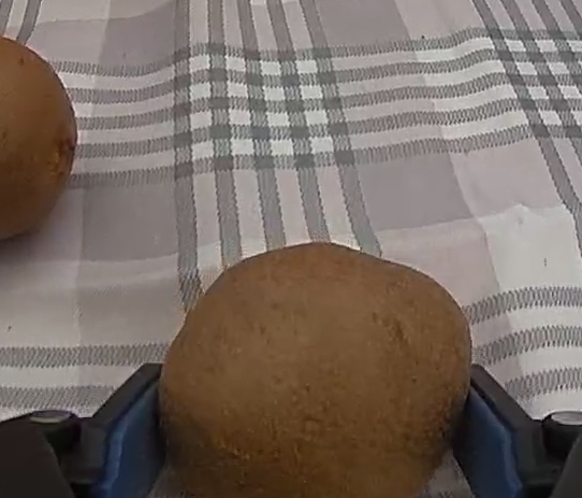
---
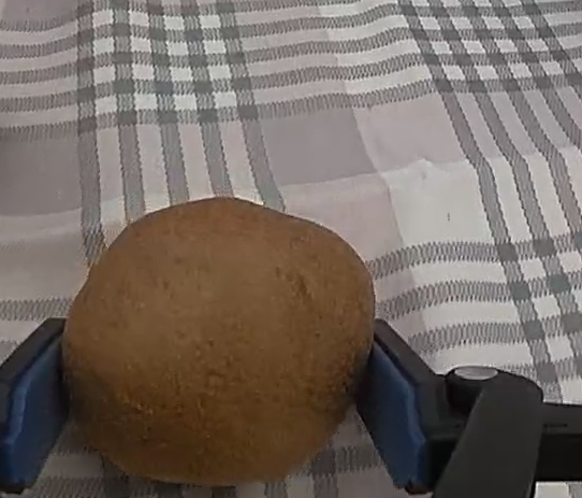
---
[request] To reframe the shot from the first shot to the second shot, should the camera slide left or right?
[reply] Right
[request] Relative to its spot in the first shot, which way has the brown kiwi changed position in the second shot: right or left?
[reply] Left
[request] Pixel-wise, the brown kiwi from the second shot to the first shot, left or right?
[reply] Right
